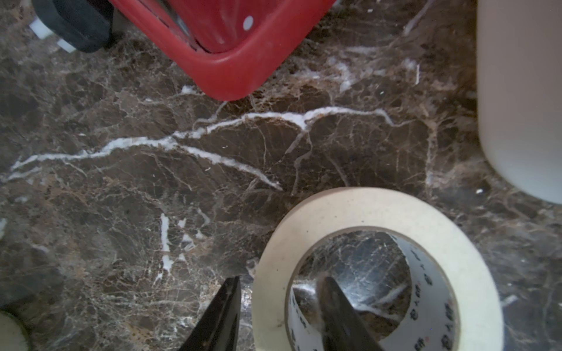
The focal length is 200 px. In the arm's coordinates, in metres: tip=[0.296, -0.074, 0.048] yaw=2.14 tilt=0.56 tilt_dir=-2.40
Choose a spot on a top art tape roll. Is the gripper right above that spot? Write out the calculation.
Top art tape roll: at (453, 318)
Going straight down, the gripper lands at: (280, 282)
Gap right in the picture ≈ 0.080 m
Gap up in the picture ≈ -0.012 m
Picture right, in the arm's axes = (cos(yaw), sin(yaw)) = (cos(2.14), sin(2.14)) = (-0.539, 0.842)
Picture up, in the arm's axes = (-sin(yaw), cos(yaw)) = (-0.842, -0.539)
Move = gap right × picture right + gap up × picture up = 0.080 × (-0.539, 0.842) + (-0.012) × (-0.842, -0.539) = (-0.033, 0.074) m
Target = tip + move = (0.296, -0.074) + (-0.033, 0.074) = (0.263, 0.000) m
Length of the move = √((-0.033)² + 0.074²) = 0.081 m
Lined up (within 0.02 m)? 0.081 ≥ 0.02, so no
